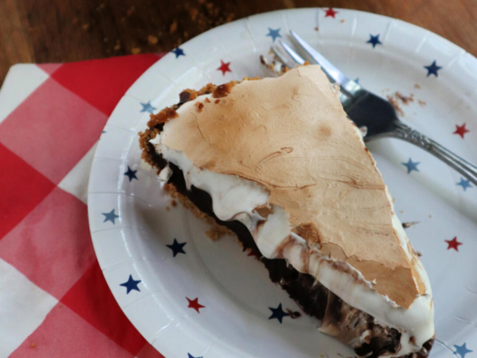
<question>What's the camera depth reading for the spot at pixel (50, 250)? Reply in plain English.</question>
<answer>Close to 27.6 cm.</answer>
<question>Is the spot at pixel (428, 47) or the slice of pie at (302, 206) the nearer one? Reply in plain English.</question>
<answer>The slice of pie at (302, 206) is closer.</answer>
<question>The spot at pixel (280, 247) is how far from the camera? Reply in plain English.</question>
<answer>About 25.3 cm from the camera.</answer>
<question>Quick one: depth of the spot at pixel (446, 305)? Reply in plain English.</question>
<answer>The spot at pixel (446, 305) sits about 26.5 cm away.</answer>
